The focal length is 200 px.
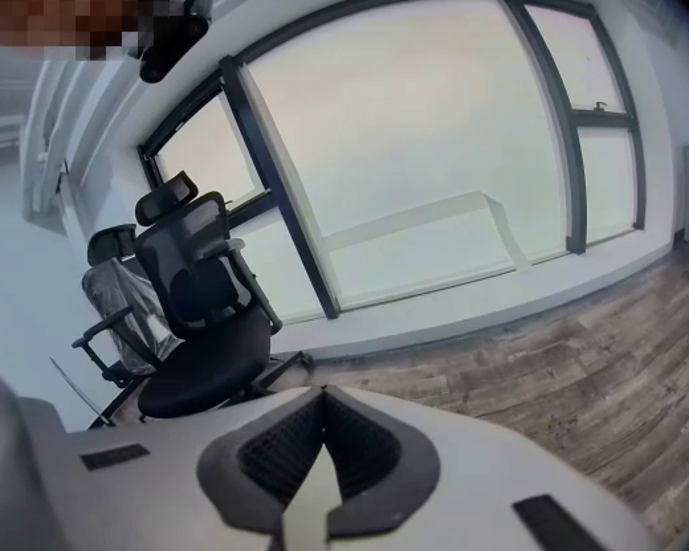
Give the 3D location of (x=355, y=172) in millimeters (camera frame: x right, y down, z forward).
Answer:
(66, -542, 1002)

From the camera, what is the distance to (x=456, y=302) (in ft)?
3.26

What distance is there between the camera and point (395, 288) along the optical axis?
1226 millimetres

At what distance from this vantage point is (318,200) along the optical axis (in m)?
1.08

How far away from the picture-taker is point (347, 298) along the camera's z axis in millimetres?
1299

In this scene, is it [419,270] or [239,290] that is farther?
[419,270]

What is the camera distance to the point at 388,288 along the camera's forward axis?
1.23 metres

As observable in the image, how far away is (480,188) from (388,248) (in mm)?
604

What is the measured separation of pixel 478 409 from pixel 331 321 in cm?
89.5

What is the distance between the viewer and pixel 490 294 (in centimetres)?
93.9

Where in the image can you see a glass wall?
(427, 168)

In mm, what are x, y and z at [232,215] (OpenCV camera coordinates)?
(-686, -385, 1102)

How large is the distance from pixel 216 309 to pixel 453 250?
4.238ft

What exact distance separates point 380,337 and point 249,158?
1.22 meters

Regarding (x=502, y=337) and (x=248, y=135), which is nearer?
(x=502, y=337)

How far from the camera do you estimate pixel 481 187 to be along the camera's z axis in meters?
0.94

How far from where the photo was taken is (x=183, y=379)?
461 mm

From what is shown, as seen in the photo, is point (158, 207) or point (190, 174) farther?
point (190, 174)
